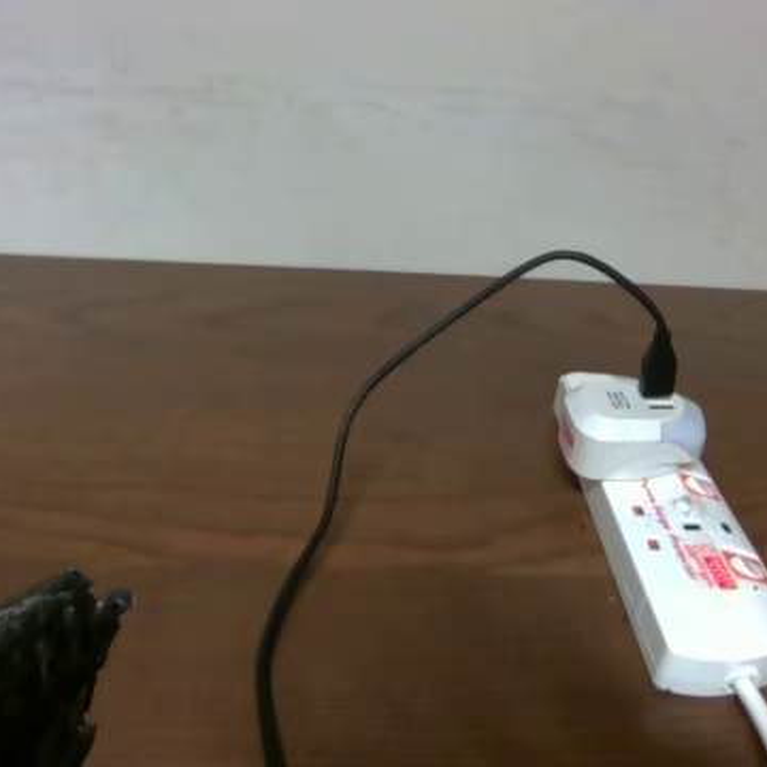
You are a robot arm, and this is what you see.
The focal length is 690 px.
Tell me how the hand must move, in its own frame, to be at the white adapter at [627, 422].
Right: 9.6 cm, down: 8.8 cm, forward: 22.8 cm
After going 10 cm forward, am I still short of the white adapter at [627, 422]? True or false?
True
